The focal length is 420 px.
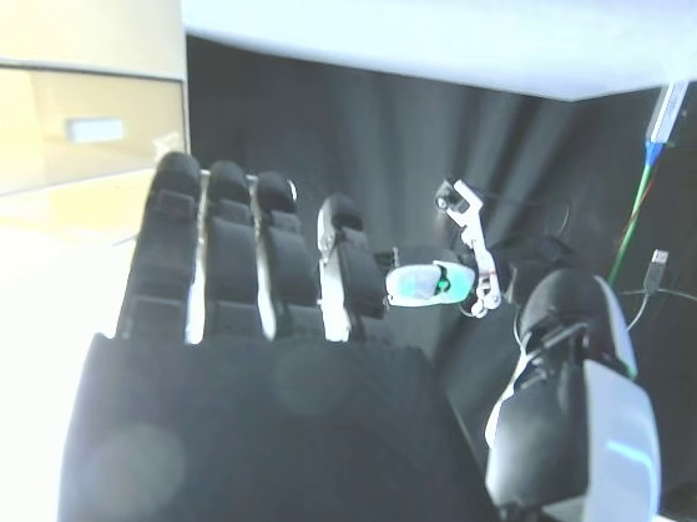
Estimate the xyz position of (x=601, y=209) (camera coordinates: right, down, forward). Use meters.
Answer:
(0.516, -0.105, 0.826)

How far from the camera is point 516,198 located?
0.847 meters

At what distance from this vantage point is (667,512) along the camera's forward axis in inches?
16.17

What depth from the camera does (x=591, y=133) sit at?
783 millimetres

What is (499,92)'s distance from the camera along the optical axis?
0.793 meters

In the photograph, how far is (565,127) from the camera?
78.7cm

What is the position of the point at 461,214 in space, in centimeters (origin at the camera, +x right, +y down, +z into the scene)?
(13.9, -5.6, 50.9)

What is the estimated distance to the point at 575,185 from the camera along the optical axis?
81.7cm

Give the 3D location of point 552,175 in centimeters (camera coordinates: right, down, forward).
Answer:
(40.6, -17.1, 81.8)

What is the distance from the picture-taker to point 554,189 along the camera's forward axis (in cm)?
82.7

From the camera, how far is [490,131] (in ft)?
2.689

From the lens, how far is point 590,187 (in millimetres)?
814
